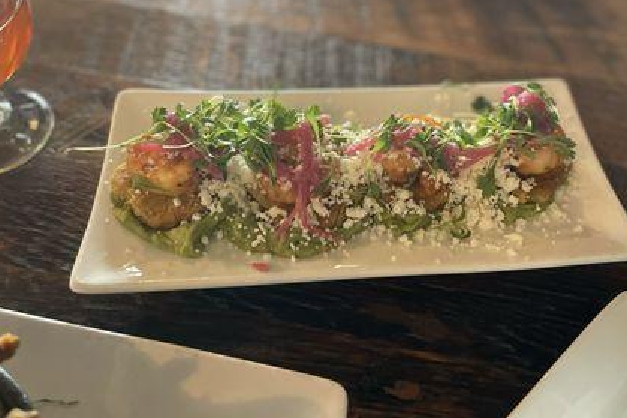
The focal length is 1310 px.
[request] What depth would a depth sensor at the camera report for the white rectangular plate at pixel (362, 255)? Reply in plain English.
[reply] It's roughly 65.5cm from the lens.
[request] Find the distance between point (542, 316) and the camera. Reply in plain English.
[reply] Maybe 65.8cm.
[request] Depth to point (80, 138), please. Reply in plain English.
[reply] Somewhere near 74.1cm.
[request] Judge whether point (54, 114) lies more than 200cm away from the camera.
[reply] No.
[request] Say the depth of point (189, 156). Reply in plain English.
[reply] Somewhere near 65.5cm.
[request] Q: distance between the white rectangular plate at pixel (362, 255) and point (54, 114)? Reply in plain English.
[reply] ~21.7cm
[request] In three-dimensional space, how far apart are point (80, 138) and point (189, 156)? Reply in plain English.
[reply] ~11.3cm
